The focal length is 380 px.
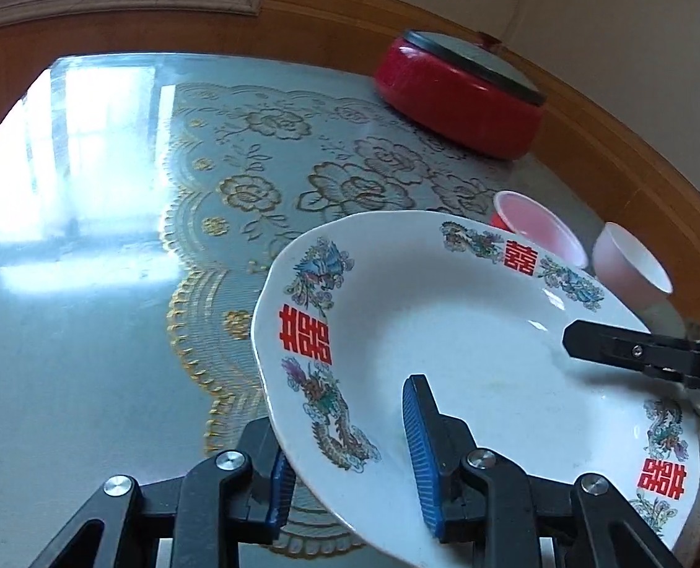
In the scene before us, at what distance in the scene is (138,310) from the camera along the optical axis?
21.4 centimetres

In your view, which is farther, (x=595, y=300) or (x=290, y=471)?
(x=595, y=300)

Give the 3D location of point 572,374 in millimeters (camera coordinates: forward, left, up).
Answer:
(176, -119, -48)

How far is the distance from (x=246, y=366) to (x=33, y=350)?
13.7cm

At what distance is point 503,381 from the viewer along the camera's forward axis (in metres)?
0.166

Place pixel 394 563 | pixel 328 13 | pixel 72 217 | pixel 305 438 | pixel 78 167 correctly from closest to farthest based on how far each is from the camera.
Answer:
1. pixel 305 438
2. pixel 394 563
3. pixel 72 217
4. pixel 78 167
5. pixel 328 13

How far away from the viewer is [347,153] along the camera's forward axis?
0.442 meters

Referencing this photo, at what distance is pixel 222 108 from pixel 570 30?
1.522 m

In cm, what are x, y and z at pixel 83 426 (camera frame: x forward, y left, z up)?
(15.4, 14.0, -7.4)

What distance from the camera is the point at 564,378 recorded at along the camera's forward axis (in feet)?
0.572

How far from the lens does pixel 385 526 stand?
0.252ft

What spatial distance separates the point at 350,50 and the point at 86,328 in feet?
4.549

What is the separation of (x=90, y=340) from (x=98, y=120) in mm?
304

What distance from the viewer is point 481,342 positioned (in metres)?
0.175

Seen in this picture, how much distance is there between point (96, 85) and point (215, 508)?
577 millimetres

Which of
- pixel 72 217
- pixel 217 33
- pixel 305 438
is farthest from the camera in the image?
pixel 217 33

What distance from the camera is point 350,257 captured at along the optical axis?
0.156m

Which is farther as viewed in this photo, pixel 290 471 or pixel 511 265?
pixel 511 265

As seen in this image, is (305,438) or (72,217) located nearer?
(305,438)

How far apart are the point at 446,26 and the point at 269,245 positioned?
4.934 feet

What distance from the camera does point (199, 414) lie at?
185 mm

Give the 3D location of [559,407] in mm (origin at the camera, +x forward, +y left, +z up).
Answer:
(164, -105, -62)

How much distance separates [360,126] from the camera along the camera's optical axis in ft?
1.695
